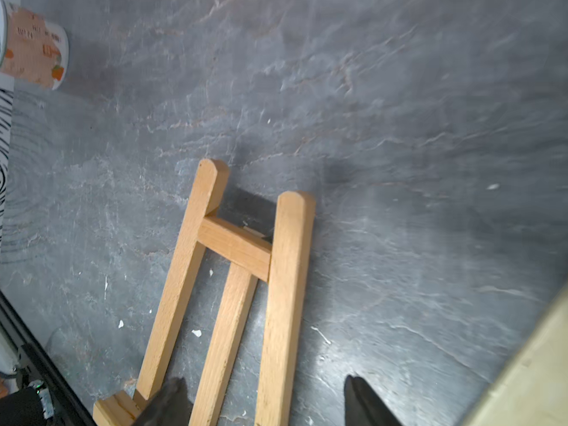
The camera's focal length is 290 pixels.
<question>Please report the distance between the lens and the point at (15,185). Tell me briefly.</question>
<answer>436mm from the camera.</answer>
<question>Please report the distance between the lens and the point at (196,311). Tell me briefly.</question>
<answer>245mm from the camera.</answer>
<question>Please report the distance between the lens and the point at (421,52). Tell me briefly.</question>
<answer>163mm from the camera.</answer>
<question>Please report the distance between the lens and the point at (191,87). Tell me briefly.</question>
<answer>246mm from the camera.</answer>
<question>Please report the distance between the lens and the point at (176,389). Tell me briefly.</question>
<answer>81mm from the camera.</answer>
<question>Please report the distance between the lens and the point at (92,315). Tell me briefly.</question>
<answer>327mm from the camera.</answer>
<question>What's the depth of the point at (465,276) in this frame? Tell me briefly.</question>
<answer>The depth is 152mm.</answer>
